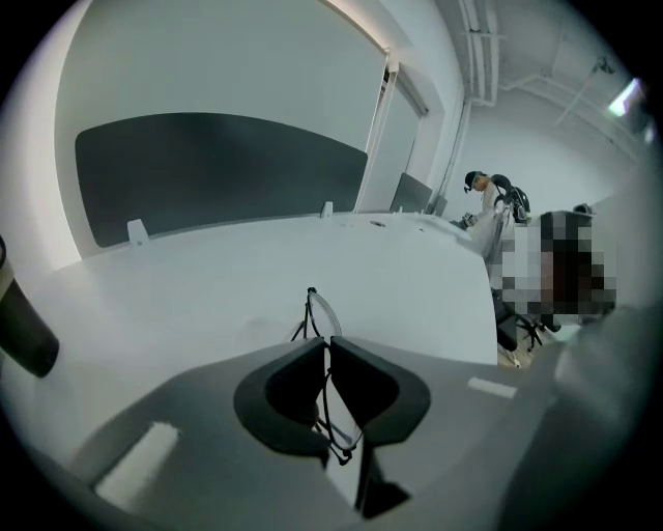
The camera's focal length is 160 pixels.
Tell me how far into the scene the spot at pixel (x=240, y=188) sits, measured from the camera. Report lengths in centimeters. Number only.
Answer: 30.9
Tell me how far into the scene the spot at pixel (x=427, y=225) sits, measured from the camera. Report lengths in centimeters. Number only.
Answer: 84.2
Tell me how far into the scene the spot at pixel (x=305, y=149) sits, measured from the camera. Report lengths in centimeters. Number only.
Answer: 35.7
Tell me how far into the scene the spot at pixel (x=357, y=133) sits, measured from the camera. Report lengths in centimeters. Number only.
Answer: 61.9
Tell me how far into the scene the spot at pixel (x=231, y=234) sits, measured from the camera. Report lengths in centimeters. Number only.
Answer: 31.6
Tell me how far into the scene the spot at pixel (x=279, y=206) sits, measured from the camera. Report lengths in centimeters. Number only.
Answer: 40.7
